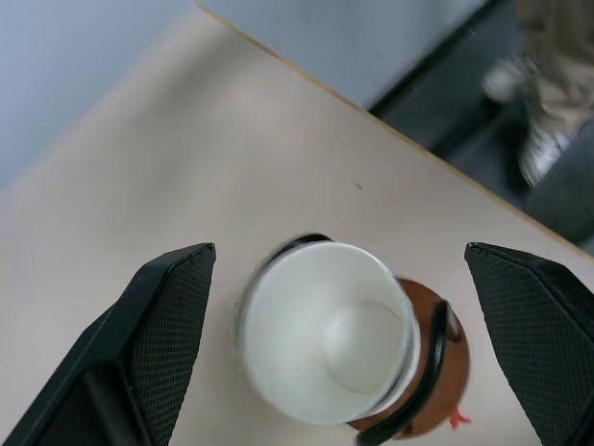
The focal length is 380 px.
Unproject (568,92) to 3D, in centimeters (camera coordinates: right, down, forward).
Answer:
(59.2, -28.5, 81.2)

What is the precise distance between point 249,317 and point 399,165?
0.192 m

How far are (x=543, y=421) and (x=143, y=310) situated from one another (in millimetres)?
76

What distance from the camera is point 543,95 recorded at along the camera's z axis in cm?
83.9

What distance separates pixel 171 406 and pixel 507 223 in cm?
25.7

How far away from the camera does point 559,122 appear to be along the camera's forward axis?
2.750 feet

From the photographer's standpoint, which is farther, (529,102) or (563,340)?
(529,102)

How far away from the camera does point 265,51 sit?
0.421 meters

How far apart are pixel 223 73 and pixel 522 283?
1.400ft

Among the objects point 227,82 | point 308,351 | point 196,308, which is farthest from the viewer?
point 227,82

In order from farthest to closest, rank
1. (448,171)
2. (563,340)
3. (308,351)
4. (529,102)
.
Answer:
1. (529,102)
2. (448,171)
3. (308,351)
4. (563,340)

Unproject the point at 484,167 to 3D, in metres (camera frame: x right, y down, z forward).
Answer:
(0.476, -0.140, 0.952)

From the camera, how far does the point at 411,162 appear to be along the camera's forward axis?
307 millimetres

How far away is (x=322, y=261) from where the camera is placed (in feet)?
0.651

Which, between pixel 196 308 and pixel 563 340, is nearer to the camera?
pixel 563 340

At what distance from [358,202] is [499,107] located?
0.881m

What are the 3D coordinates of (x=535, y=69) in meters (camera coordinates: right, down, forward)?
(0.556, -0.358, 0.870)

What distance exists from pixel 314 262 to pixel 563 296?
5.37 inches

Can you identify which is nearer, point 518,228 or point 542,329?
point 542,329

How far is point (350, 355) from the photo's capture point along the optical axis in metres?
0.244

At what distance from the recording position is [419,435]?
0.230 metres

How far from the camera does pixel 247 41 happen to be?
437 millimetres

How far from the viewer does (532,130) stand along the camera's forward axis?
0.881 meters
